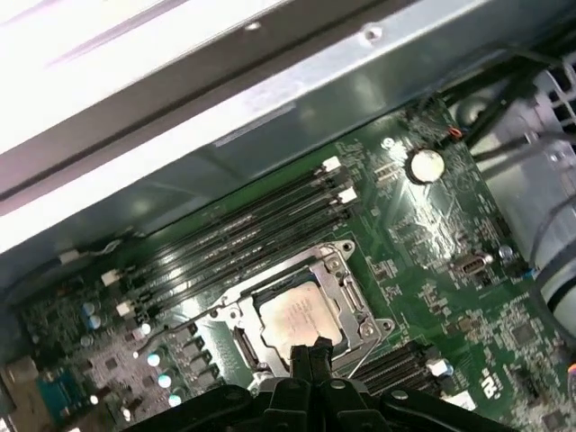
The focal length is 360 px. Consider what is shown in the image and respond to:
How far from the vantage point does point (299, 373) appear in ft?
0.431

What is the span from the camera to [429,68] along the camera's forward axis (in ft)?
0.562

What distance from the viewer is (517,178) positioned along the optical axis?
0.786ft

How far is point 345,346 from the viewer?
222mm

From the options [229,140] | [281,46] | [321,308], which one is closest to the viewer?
[281,46]

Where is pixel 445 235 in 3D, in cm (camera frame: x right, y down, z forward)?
(10.2, 0.9, 22.7)

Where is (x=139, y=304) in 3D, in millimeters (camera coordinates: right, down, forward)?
(-91, 52, 220)

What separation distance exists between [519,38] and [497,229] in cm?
11.2

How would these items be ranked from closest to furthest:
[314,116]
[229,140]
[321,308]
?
[229,140] < [314,116] < [321,308]

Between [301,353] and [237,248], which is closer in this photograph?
[301,353]

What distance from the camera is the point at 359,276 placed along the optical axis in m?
0.228

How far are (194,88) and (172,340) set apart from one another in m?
0.195

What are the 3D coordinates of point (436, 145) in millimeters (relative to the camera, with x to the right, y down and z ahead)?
(95, -48, 226)

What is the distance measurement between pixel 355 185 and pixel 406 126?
50 mm

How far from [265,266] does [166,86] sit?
16.3 cm

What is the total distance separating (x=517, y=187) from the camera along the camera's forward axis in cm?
24.0

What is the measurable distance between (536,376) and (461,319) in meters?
0.062

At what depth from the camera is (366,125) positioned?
226 millimetres

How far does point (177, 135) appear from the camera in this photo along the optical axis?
7.6 cm

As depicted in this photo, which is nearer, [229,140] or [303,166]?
[229,140]

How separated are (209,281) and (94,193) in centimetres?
15.7

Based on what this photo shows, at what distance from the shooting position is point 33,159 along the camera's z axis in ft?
0.250

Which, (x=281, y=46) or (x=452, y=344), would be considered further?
(x=452, y=344)
